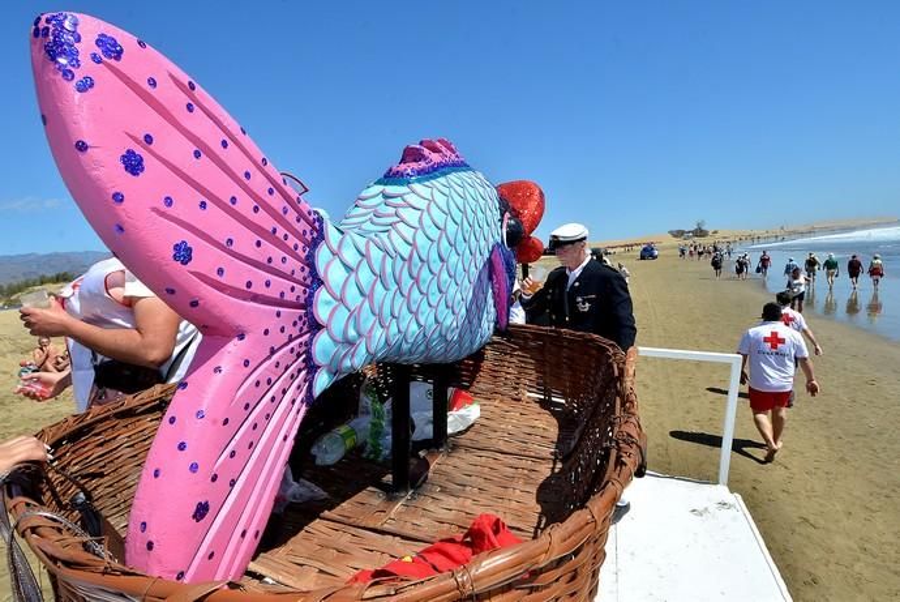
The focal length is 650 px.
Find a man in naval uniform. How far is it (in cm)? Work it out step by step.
Pixel: (586, 302)
Opposite edges: (560, 226), (628, 508)
Apparent span = √((628 - 560)² + (508 - 226)²) = 290 px
Actual span ≈ 181.6 cm
Depth = focal length × actual span / apparent span = 650 × 181.6 / 290 = 407.0 cm
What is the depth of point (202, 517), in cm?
168.4
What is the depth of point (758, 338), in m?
5.531
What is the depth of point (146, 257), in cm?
156.3
